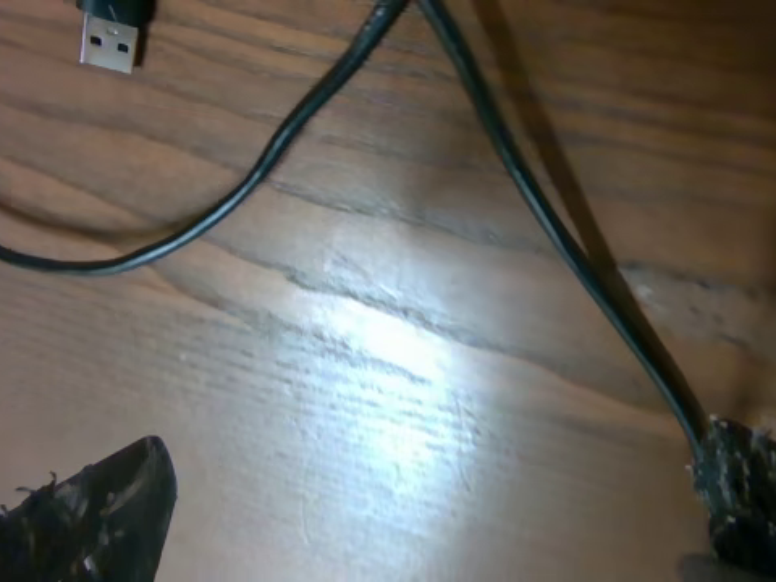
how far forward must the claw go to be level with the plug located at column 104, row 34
0.082 metres
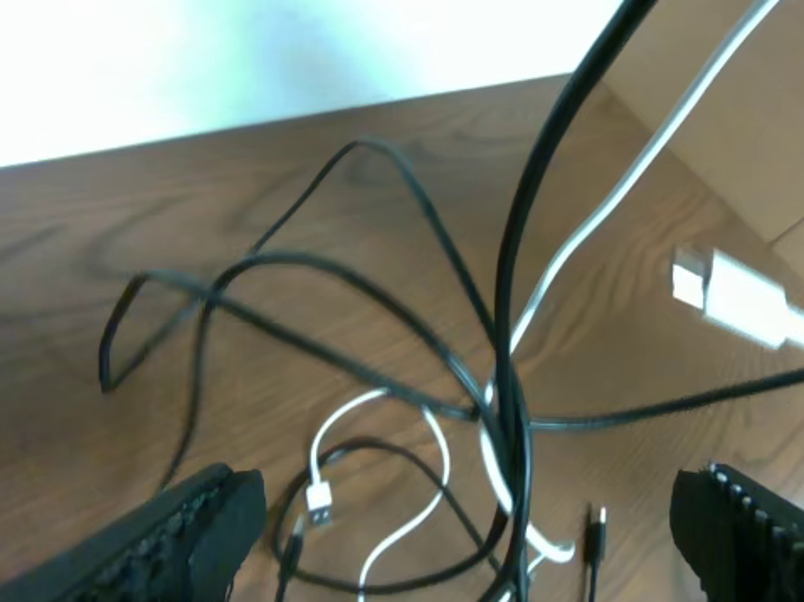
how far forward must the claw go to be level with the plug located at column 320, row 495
0.192 metres
